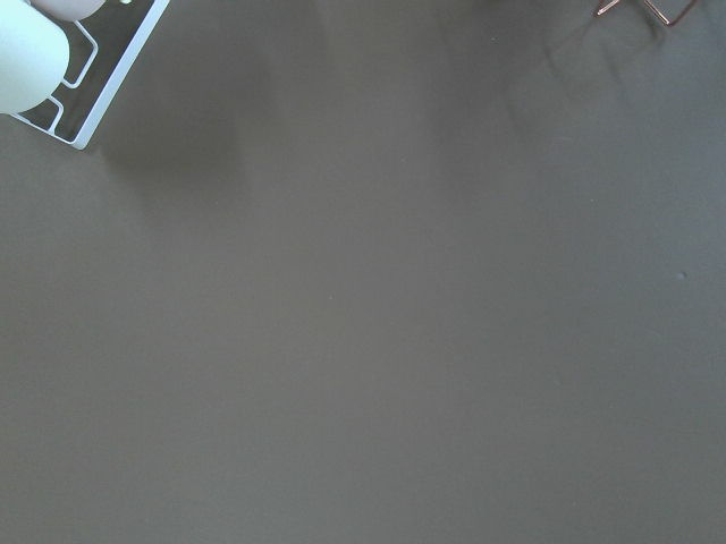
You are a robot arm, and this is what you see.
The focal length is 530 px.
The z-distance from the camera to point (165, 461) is 407mm.
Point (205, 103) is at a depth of 440mm.
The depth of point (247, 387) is 409mm.
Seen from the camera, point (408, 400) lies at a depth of 399mm.
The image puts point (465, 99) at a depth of 425mm.
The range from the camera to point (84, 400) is 417mm.
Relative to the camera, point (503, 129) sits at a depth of 420mm.
